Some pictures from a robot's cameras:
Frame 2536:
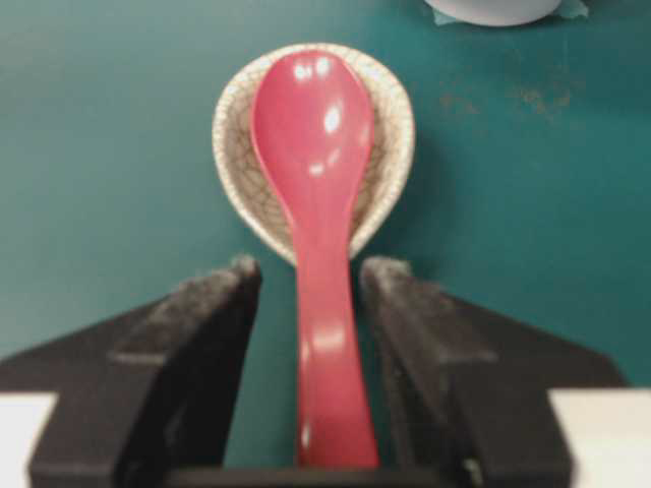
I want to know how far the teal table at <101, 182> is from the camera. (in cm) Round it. about 23 cm
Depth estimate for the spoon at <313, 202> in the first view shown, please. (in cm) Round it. about 19 cm
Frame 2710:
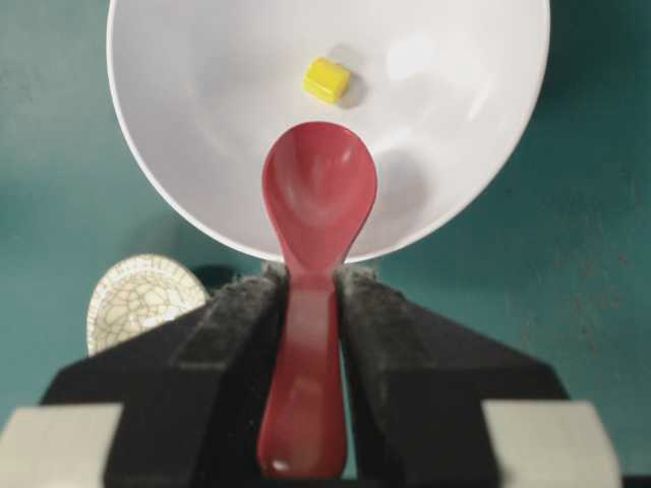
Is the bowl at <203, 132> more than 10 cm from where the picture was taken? yes
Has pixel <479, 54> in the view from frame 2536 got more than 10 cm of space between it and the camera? yes
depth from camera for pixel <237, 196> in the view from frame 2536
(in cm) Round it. about 19 cm
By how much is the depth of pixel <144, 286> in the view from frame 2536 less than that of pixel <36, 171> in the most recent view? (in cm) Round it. 12 cm
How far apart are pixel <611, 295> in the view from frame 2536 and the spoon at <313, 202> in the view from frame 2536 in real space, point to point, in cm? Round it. about 9 cm
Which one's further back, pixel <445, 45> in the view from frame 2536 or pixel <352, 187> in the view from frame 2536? pixel <445, 45> in the view from frame 2536
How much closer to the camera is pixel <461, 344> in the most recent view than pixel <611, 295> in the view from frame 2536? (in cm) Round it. 11 cm
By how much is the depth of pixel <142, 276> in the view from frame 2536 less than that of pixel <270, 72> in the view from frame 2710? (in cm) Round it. 6 cm
